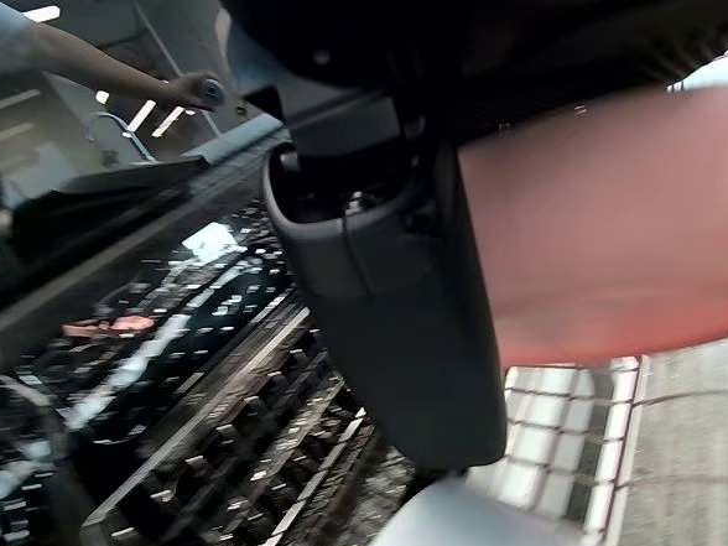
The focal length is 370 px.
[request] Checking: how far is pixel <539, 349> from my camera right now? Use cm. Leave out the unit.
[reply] 11.8
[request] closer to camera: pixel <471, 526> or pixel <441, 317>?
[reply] pixel <441, 317>
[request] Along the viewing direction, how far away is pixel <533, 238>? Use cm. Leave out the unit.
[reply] 11.1
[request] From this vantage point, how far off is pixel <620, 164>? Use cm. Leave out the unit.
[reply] 10.2
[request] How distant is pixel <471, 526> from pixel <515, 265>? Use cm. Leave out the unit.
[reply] 11.9
